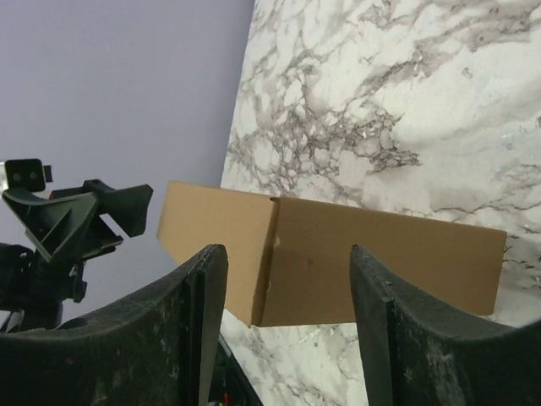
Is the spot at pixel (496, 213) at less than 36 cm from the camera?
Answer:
Yes
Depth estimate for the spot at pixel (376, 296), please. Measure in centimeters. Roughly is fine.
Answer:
Approximately 9 cm
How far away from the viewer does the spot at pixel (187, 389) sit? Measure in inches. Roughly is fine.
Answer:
Approximately 4 in
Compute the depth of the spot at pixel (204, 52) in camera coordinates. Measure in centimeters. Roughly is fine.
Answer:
Approximately 81 cm
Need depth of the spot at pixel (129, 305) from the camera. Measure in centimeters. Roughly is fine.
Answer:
Approximately 9 cm
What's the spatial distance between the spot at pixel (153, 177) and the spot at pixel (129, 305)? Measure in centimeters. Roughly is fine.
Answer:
Approximately 76 cm
